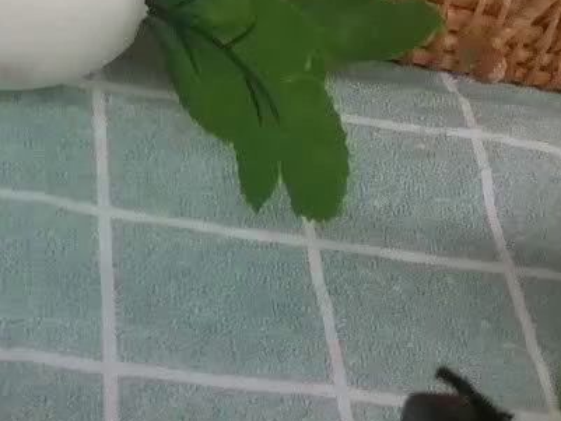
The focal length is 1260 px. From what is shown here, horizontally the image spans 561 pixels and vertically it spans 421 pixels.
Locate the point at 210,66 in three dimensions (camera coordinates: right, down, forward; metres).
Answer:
(-0.016, -0.034, 0.300)

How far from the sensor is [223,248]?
0.937ft

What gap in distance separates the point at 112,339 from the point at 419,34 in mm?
112

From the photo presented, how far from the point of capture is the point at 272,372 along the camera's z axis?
0.27 m

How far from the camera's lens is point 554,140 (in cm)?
35.7

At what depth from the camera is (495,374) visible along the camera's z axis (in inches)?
11.42

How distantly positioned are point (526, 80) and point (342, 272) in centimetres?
7.9

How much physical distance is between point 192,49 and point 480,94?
9.5cm

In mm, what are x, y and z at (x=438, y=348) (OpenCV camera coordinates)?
(34, 31, 289)

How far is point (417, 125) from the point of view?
34.1 cm

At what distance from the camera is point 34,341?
249 millimetres

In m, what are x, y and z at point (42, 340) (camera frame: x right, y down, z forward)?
(-0.047, 0.026, 0.250)

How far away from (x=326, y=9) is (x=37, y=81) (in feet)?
0.23

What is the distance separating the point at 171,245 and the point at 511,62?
0.10 meters

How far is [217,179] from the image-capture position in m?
0.30

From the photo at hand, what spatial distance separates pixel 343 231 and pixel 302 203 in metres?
0.01

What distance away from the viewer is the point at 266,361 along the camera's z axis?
0.27m

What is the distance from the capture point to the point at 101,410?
24.4 cm
